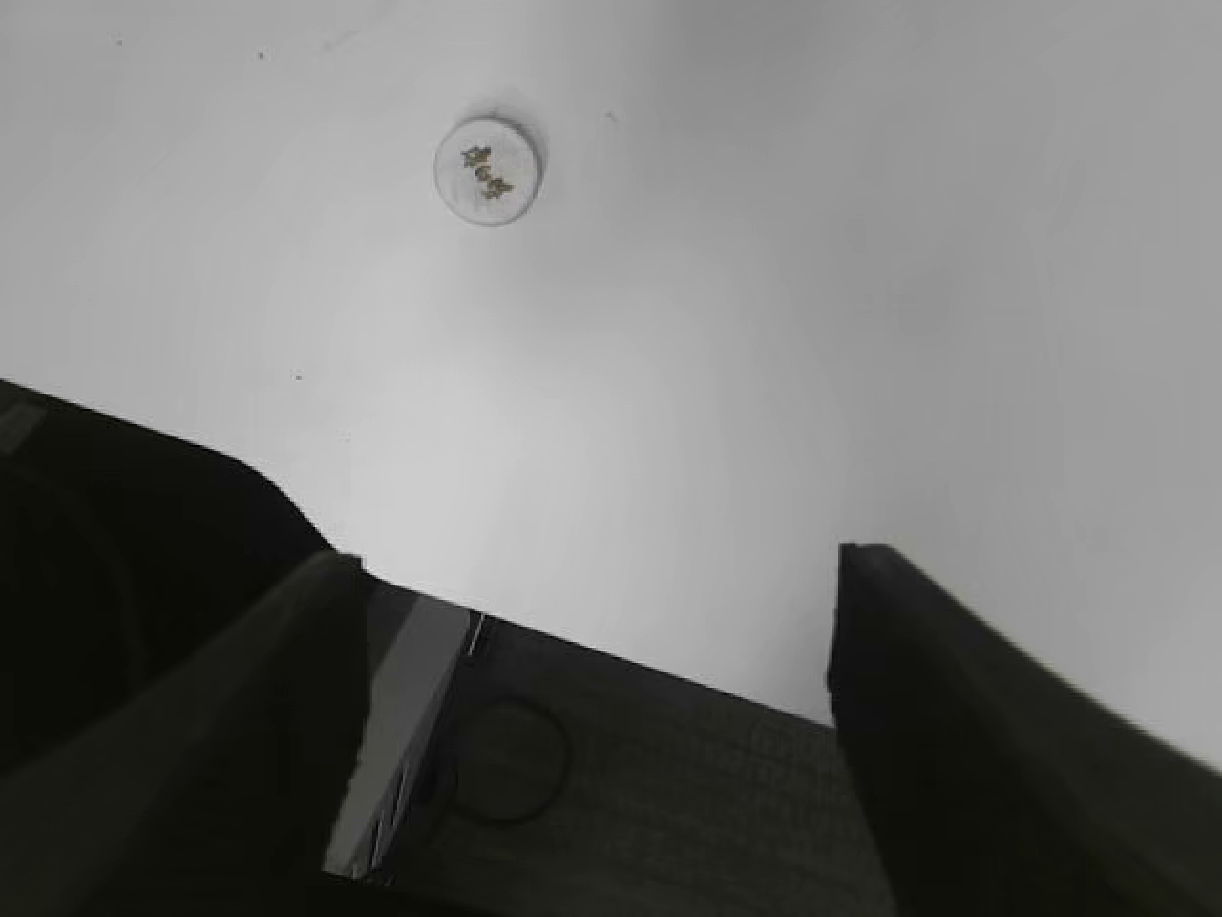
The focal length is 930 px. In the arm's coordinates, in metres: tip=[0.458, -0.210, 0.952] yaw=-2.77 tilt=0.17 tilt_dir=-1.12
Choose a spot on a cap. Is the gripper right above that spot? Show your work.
Cap: at (489, 172)
Going straight down, the gripper lands at: (602, 366)
Gap right in the picture ~ -0.032 m
Gap up in the picture ~ 0.056 m
Picture right, in the arm's axes = (cos(yaw), sin(yaw)) = (cos(-2.77), sin(-2.77)) = (-0.932, -0.363)
Picture up, in the arm's axes = (-sin(yaw), cos(yaw)) = (0.363, -0.932)
Move = gap right * picture right + gap up * picture up = -0.032 * (-0.932, -0.363) + 0.056 * (0.363, -0.932) = (0.050, -0.041) m
New position = tip + move = (0.458, -0.210) + (0.050, -0.041) = (0.508, -0.251) m
Length of the move = sqrt(0.050**2 + (-0.041)**2) = 0.065 m
Lined up (within 0.02 m)? 0.065 >= 0.02, so no
